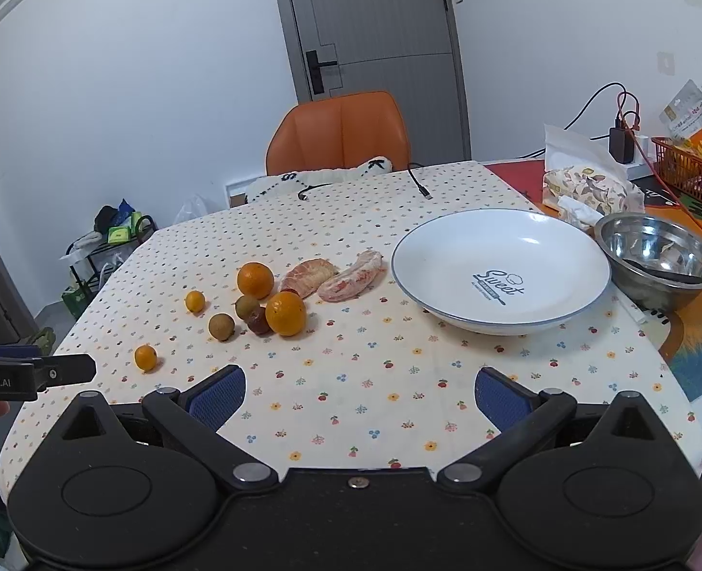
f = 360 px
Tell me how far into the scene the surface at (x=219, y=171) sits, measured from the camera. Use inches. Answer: 71.2 in
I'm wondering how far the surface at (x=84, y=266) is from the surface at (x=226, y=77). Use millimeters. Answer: 1442 mm
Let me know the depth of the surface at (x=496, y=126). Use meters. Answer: 1.453 m
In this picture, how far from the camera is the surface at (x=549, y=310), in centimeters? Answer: 27.6 cm
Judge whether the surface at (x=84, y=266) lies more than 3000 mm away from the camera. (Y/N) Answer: N
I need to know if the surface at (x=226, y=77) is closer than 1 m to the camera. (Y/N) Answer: N
